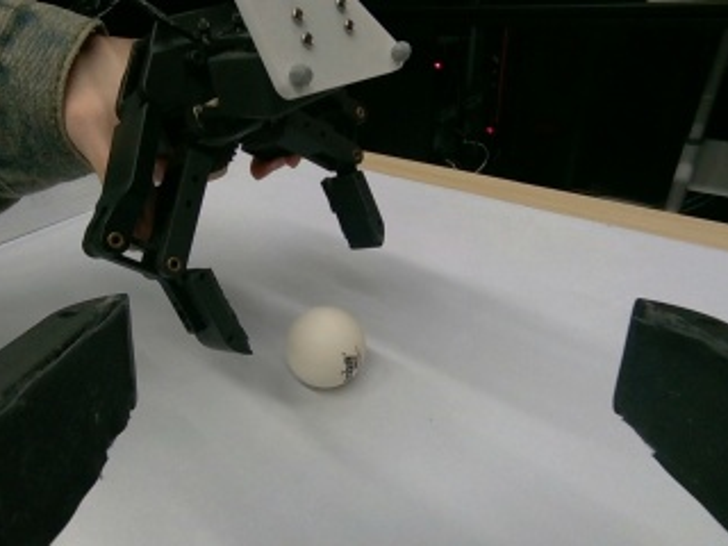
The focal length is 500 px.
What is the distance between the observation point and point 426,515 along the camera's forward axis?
19.1cm

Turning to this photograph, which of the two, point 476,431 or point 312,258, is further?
point 312,258

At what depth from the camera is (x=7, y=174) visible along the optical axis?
21.8cm

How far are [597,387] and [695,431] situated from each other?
0.586 feet

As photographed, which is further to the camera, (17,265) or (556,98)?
(556,98)

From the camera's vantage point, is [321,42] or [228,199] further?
[228,199]

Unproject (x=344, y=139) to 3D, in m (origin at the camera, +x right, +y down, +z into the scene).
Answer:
(-0.010, -0.065, 0.241)

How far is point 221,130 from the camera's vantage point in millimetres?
184

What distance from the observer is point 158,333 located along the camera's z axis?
0.959 feet

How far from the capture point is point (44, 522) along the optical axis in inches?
2.44

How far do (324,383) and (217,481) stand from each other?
0.207ft

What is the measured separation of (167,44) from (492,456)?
0.677ft

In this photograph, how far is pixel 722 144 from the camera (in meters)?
1.443

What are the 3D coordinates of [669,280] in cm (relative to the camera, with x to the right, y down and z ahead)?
(18.9, 0.5, 32.1)

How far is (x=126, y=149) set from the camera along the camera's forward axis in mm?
169

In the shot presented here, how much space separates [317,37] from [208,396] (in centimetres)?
17.7

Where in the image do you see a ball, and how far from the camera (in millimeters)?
(328, 346), 228 millimeters

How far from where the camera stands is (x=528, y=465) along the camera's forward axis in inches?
8.24
